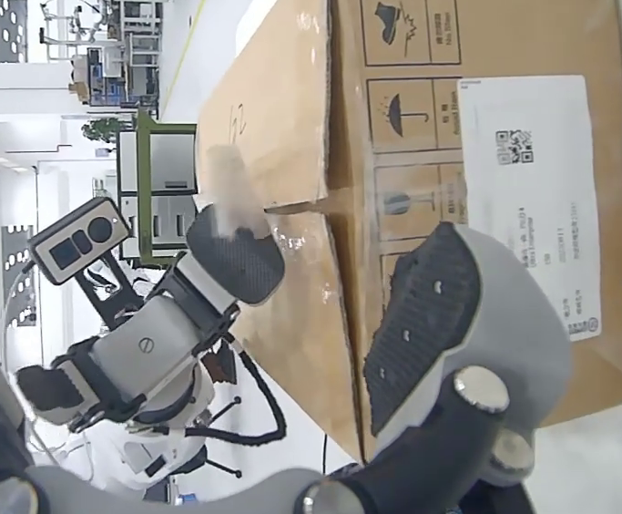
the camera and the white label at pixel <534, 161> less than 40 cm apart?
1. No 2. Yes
2
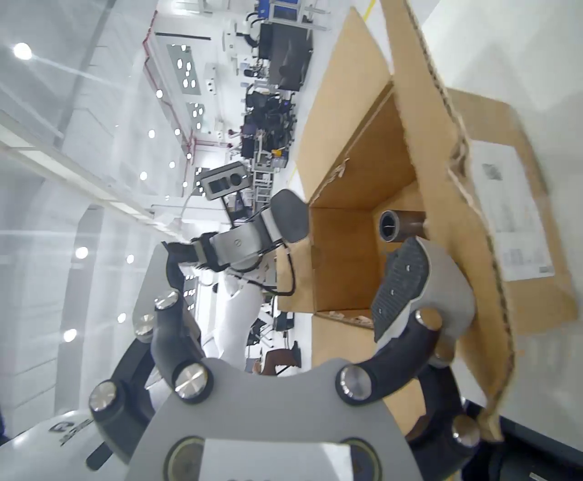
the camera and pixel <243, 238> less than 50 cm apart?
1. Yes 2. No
1
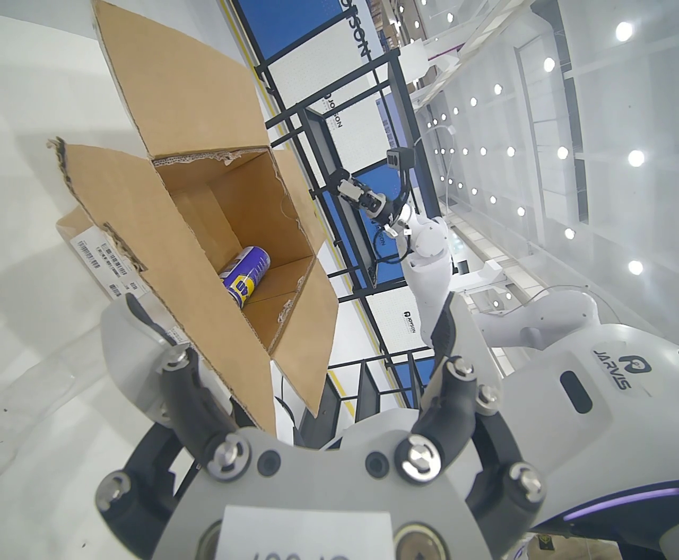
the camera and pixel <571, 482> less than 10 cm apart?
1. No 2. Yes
1
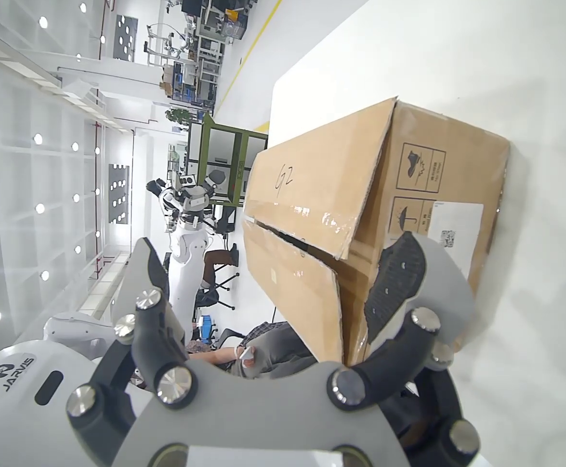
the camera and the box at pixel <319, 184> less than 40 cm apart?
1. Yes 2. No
1
